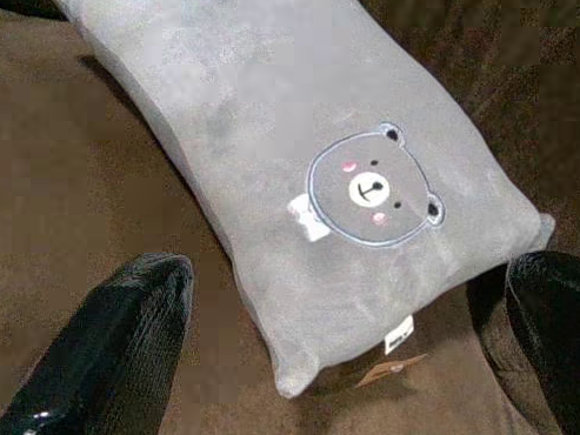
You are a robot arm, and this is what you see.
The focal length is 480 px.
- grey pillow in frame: YES.
